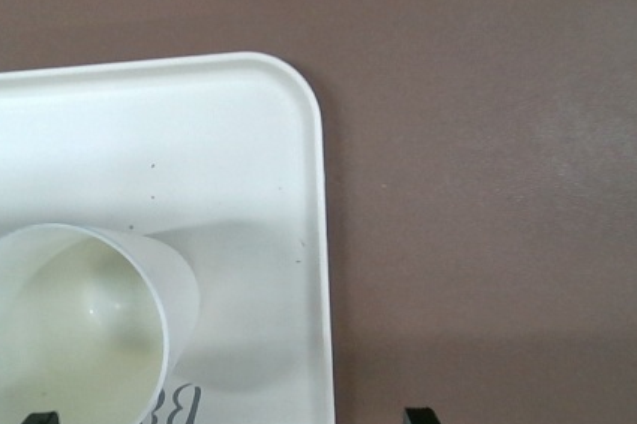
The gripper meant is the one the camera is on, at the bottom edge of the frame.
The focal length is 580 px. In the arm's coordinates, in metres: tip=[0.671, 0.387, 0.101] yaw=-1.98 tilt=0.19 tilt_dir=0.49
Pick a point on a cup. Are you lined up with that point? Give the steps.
Cup: pixel (72, 325)
Going straight down, the gripper lands at: (277, 341)
Error right in the image ~ -0.097 m
Error up in the image ~ 0.006 m
Image right, in the arm's axes = (cos(yaw), sin(yaw)) = (cos(-1.98), sin(-1.98)) = (-0.398, -0.917)
Image up, in the arm's axes = (-sin(yaw), cos(yaw)) = (0.917, -0.398)
Move = error right * image right + error up * image up = -0.097 * (-0.398, -0.917) + 0.006 * (0.917, -0.398) = (0.044, 0.087) m
Target = tip + move = (0.671, 0.387) + (0.044, 0.087) = (0.715, 0.474) m
Length of the move = sqrt(0.044**2 + 0.087**2) = 0.097 m
Lined up (within 0.02 m)? 0.097 >= 0.02, so no
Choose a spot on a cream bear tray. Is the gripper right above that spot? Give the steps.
Cream bear tray: pixel (195, 153)
Going straight down, the gripper lands at: (277, 341)
Error right in the image ~ -0.037 m
Error up in the image ~ 0.085 m
Image right, in the arm's axes = (cos(yaw), sin(yaw)) = (cos(-1.98), sin(-1.98)) = (-0.398, -0.917)
Image up, in the arm's axes = (-sin(yaw), cos(yaw)) = (0.917, -0.398)
Move = error right * image right + error up * image up = -0.037 * (-0.398, -0.917) + 0.085 * (0.917, -0.398) = (0.093, 0.000) m
Target = tip + move = (0.671, 0.387) + (0.093, 0.000) = (0.764, 0.387) m
Length of the move = sqrt(0.093**2 + 0.000**2) = 0.093 m
Lined up (within 0.02 m)? 0.093 >= 0.02, so no
